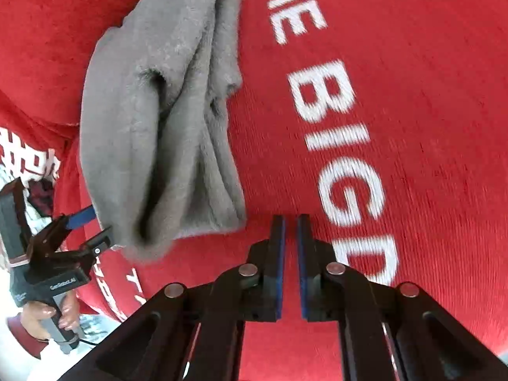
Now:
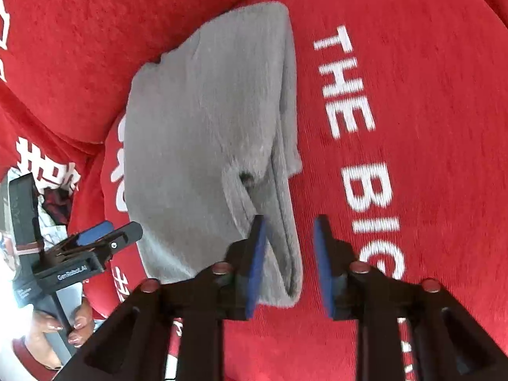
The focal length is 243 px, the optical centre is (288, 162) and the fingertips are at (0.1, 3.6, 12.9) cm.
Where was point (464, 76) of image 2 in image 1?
out of view
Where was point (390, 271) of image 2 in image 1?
[363, 201]
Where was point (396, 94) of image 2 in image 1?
out of view
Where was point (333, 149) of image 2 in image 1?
[278, 56]
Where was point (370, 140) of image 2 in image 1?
[321, 38]
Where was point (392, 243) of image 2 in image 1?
[362, 161]
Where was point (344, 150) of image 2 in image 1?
[291, 54]
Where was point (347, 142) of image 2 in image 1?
[295, 45]
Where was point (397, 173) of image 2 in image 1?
[358, 71]
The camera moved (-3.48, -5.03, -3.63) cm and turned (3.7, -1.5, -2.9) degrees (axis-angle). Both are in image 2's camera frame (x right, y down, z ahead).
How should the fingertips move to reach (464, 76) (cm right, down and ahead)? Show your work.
In image 1: out of view, so can't triangulate
Estimated depth ≈ 15.4 cm
Right of the camera ≈ 14.8 cm
Down from the camera ≈ -7.2 cm
From the fingertips = (right, down, depth) - fingertips = (14.8, -7.2, 15.4) - (0.1, 3.6, 12.9) = (14.7, -10.8, 2.5) cm
Between the fingers? no
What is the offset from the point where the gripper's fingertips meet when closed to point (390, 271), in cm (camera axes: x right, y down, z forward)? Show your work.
In image 1: (363, 201)
Lens distortion: too large to triangulate
Estimated depth ≈ 15.9 cm
Right of the camera ≈ 7.7 cm
Down from the camera ≈ 8.2 cm
From the fingertips = (right, down, depth) - fingertips = (7.7, 8.2, 15.9) - (0.1, 3.6, 12.9) = (7.6, 4.6, 3.0) cm
Between the fingers? no
